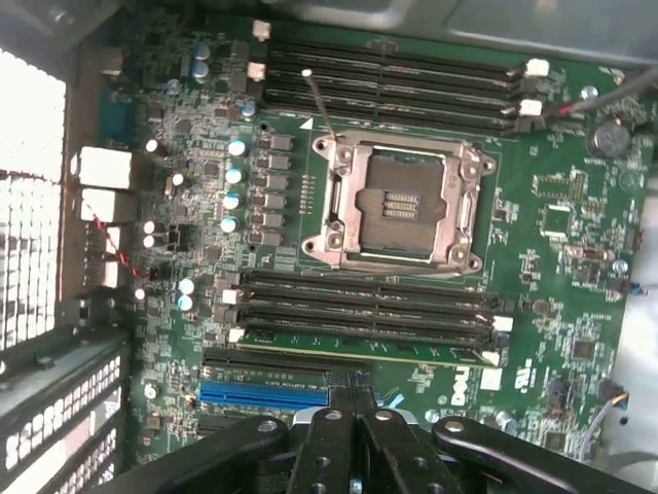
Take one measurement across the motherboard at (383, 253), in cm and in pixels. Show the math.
Physical size ≈ 28.6 cm
Edge pixels: (133, 235), (630, 271)
Size in the image = √((630 - 133)² + (271 - 235)²) = 498 px
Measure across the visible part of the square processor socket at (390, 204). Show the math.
Physical size ≈ 8.4 cm
Edge pixels: (325, 198), (474, 213)
Size in the image = √((474 - 325)² + (213 - 198)²) = 150 px
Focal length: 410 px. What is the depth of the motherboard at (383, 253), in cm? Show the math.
Depth = focal length × physical size / size in the image = 410 × 28.6 / 498 = 23.5 cm
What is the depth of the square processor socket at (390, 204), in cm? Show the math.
Depth = focal length × physical size / size in the image = 410 × 8.4 / 150 = 23.0 cm
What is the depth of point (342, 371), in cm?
23.2
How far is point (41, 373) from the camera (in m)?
0.167
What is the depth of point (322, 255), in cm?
22.7
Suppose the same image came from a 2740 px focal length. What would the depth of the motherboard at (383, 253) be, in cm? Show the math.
Depth = focal length × physical size / size in the image = 2740 × 28.6 / 498 = 157.4 cm
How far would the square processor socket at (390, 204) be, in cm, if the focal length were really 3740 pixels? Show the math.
Depth = focal length × physical size / size in the image = 3740 × 8.4 / 150 = 209.4 cm
